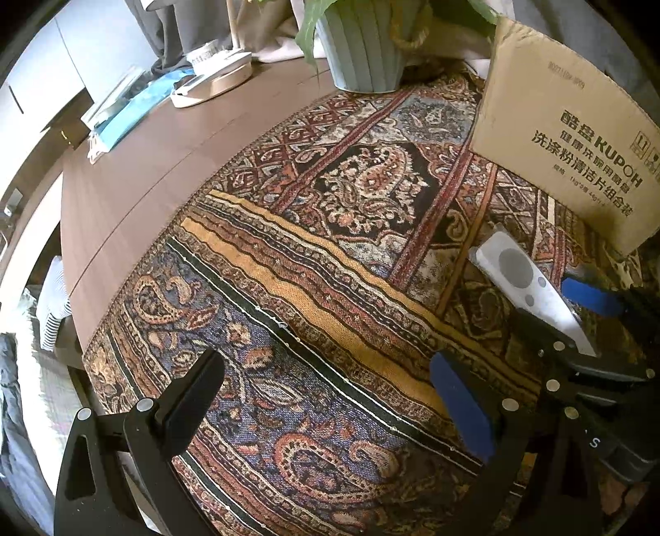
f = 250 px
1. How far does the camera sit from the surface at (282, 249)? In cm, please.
16.8 centimetres
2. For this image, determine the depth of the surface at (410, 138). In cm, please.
21.1 centimetres
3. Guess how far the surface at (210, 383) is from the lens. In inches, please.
3.6 inches
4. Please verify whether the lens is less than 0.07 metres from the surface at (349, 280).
No
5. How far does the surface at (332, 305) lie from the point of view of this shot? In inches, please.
5.8 inches
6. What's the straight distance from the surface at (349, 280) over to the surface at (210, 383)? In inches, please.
3.8 inches
